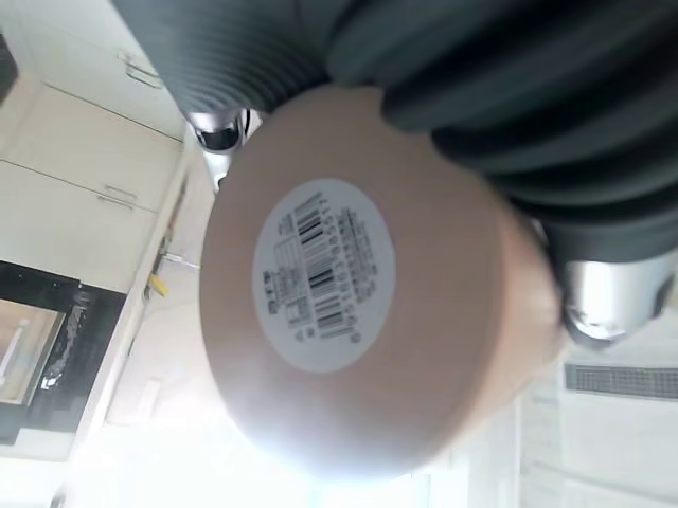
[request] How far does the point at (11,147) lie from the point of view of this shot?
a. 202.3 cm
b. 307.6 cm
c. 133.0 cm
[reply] c.
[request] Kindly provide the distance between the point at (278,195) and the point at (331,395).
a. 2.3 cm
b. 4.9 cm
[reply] b.
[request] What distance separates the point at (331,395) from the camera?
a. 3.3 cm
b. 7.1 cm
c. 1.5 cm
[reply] b.
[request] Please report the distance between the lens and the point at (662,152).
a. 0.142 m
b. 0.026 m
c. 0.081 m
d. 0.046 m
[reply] d.
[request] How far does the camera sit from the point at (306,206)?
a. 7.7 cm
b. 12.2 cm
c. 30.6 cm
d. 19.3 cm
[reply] a.
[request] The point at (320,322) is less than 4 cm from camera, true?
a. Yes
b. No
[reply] b.
